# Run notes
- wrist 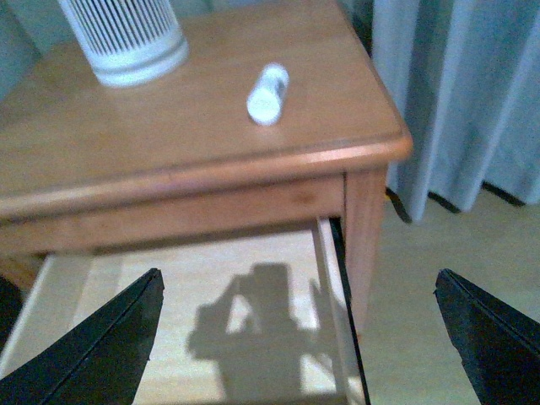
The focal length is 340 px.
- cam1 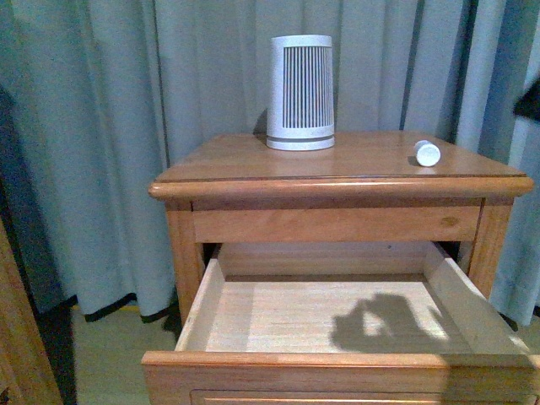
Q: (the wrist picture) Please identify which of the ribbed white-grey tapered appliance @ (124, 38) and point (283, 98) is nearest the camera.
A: point (283, 98)
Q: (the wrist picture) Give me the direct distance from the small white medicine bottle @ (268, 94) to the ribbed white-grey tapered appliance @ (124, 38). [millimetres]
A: 211 millimetres
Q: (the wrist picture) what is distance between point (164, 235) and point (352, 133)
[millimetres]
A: 217 millimetres
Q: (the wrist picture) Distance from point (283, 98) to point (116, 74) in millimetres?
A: 230 millimetres
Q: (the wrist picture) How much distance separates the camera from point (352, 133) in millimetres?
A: 272 millimetres
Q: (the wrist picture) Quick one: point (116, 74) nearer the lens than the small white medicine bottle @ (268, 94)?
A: no
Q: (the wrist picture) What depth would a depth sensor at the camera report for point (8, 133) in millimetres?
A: 372 millimetres
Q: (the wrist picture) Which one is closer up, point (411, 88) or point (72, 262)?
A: point (72, 262)
